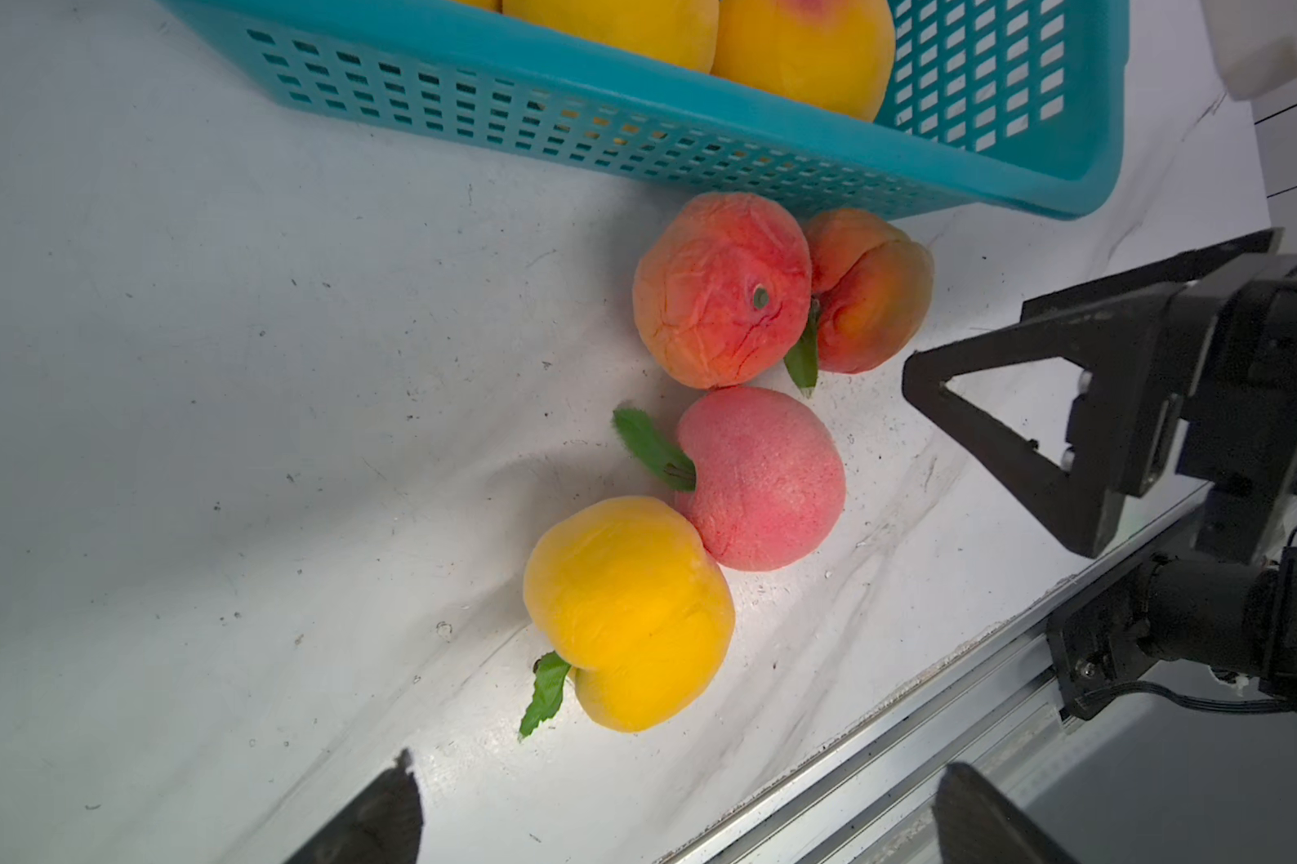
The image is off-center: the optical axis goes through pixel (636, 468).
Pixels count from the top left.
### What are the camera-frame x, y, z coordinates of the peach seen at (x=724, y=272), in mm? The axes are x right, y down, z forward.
(23, -66, 191)

